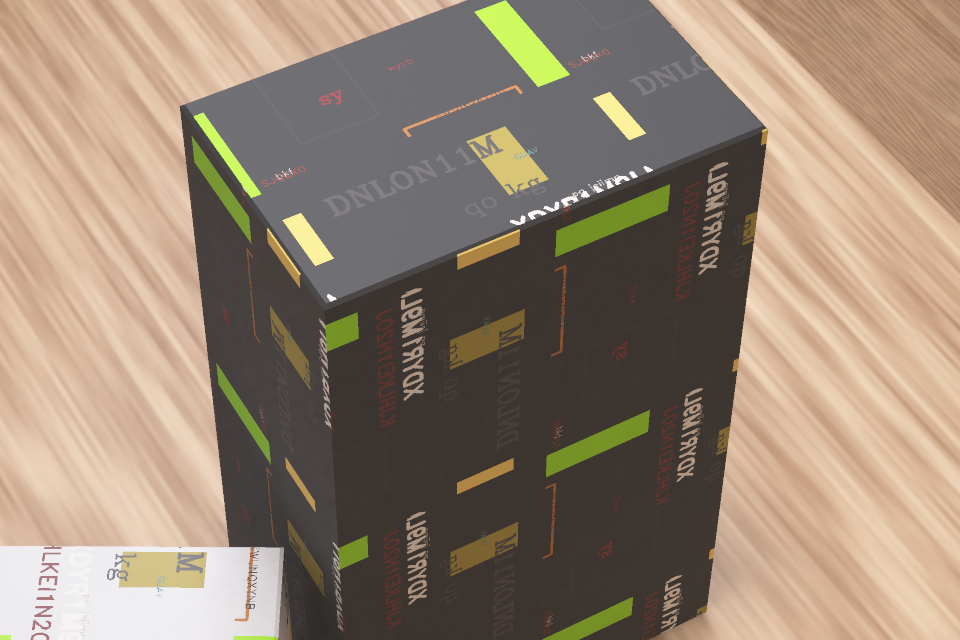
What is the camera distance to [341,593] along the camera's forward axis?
525 millimetres

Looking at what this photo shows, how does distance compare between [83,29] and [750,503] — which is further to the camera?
[83,29]

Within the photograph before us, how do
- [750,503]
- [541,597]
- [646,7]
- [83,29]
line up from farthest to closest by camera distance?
[83,29] > [750,503] > [541,597] > [646,7]

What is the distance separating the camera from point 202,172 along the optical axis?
49.8 cm

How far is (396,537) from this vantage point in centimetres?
52.2

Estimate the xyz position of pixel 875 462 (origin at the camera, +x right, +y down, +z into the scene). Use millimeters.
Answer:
(102, 37, 646)

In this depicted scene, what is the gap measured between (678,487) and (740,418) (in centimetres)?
9.3

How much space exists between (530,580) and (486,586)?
1.3 cm

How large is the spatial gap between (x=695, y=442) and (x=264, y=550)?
99 millimetres

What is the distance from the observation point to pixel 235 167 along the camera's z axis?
48.3 centimetres

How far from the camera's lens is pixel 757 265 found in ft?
2.270

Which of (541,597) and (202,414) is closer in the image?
(541,597)

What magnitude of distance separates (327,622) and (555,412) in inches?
2.82

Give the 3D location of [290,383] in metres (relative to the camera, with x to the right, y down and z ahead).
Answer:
(-0.038, 0.013, 0.499)

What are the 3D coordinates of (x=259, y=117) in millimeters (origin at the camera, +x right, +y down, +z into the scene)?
(-43, -40, 492)

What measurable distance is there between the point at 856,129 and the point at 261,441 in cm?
26.0

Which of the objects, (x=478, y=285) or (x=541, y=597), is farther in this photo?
(x=541, y=597)

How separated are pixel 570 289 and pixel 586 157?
27 mm

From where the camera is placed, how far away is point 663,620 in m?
0.605

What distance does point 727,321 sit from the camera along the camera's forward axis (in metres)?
0.531

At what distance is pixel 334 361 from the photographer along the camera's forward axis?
471mm

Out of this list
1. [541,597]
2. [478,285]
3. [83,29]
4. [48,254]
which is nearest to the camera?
[478,285]

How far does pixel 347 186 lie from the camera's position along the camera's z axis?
479 millimetres
